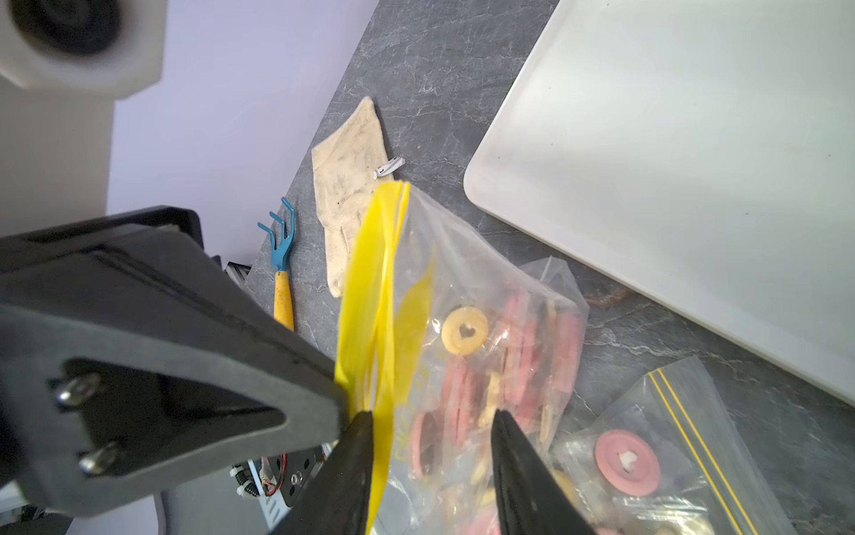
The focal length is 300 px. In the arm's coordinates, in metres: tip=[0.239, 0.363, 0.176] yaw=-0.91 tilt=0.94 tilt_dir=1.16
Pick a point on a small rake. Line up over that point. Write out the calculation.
Small rake: pixel (283, 259)
Going straight down, the gripper lands at: (431, 431)
Gap right in the picture ~ -0.367 m
Gap up in the picture ~ 0.162 m
Picture right, in the arm's axes = (cos(yaw), sin(yaw)) = (cos(-0.91), sin(-0.91)) = (0.614, -0.790)
Picture up, in the arm's axes = (-sin(yaw), cos(yaw)) = (0.790, 0.614)
Move = gap right * picture right + gap up * picture up = -0.367 * (0.614, -0.790) + 0.162 * (0.790, 0.614) = (-0.097, 0.389) m
New position = tip + move = (0.239, 0.363) + (-0.097, 0.389) = (0.142, 0.752) m
Distance to move = sqrt((-0.097)**2 + 0.389**2) = 0.401 m
Lined up already (within 0.02 m)? 0.401 >= 0.02, so no
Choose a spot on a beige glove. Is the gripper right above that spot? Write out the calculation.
Beige glove: pixel (346, 186)
Going straight down, the gripper lands at: (431, 431)
Gap right in the picture ~ -0.235 m
Gap up in the picture ~ 0.236 m
Picture right, in the arm's axes = (cos(yaw), sin(yaw)) = (cos(-0.91), sin(-0.91)) = (0.614, -0.790)
Picture up, in the arm's axes = (-sin(yaw), cos(yaw)) = (0.790, 0.614)
Move = gap right * picture right + gap up * picture up = -0.235 * (0.614, -0.790) + 0.236 * (0.790, 0.614) = (0.042, 0.331) m
New position = tip + move = (0.239, 0.363) + (0.042, 0.331) = (0.281, 0.694) m
Distance to move = sqrt(0.042**2 + 0.331**2) = 0.334 m
Lined up (within 0.02 m)? 0.334 >= 0.02, so no
